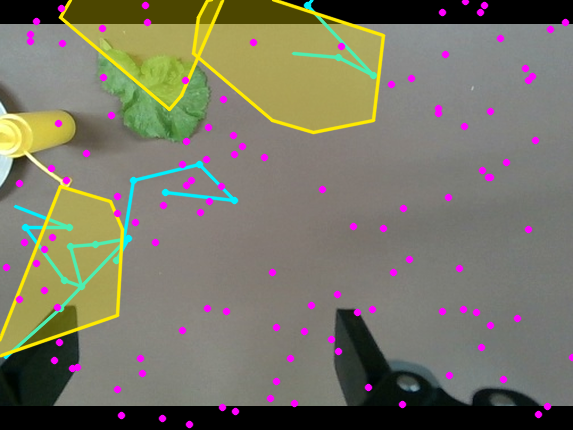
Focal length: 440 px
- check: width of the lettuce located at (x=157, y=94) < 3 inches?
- No.
